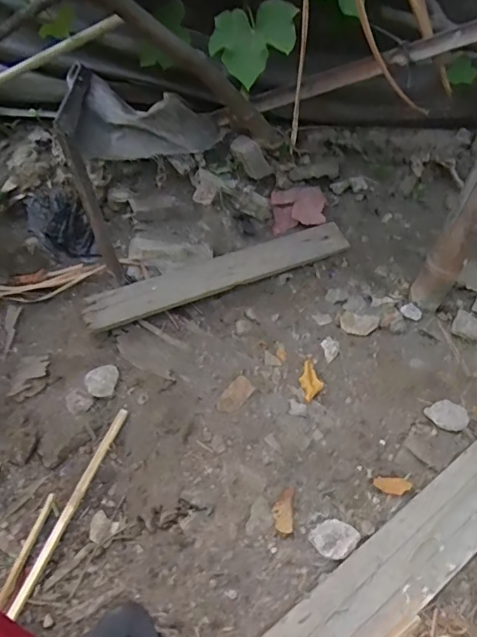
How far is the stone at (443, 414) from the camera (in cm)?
84.4
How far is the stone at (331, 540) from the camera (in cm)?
74.1
